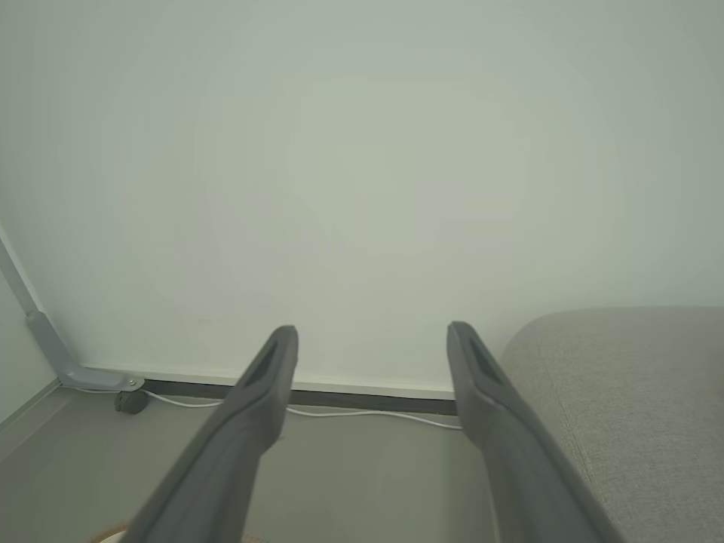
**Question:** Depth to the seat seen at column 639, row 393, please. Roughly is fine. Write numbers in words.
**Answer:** Thirteen inches.

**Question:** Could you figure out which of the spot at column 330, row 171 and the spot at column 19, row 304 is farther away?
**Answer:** The spot at column 19, row 304.

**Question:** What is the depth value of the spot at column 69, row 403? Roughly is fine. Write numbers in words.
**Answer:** Thirty-six inches.

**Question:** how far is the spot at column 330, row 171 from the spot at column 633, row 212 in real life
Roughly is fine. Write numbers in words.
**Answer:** Eighteen inches.

